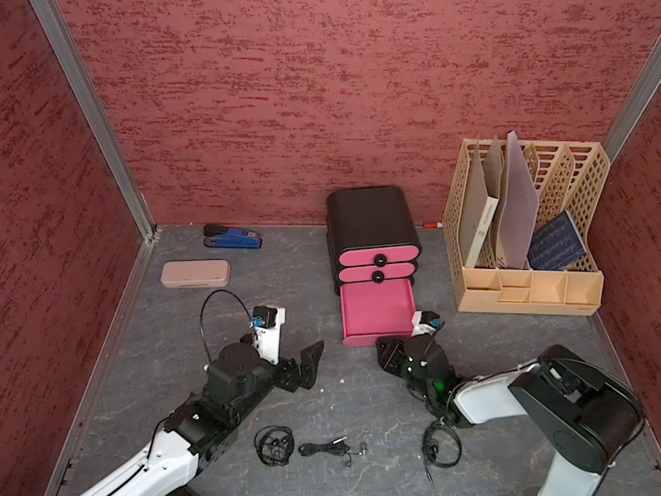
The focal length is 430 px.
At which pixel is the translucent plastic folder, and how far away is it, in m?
(517, 212), 1.049 m
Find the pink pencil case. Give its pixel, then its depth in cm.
(174, 273), 110.4 cm
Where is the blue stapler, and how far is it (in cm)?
(221, 236), 119.5 cm
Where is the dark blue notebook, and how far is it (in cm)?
(561, 245), 103.1 cm
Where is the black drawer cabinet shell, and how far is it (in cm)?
(373, 216), 104.8 cm
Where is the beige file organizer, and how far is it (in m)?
(517, 215), 1.040 m
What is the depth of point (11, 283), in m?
0.749
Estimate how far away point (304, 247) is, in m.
1.188
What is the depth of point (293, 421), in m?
0.888
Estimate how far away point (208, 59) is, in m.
0.896
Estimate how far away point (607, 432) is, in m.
0.485
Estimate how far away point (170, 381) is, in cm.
94.5
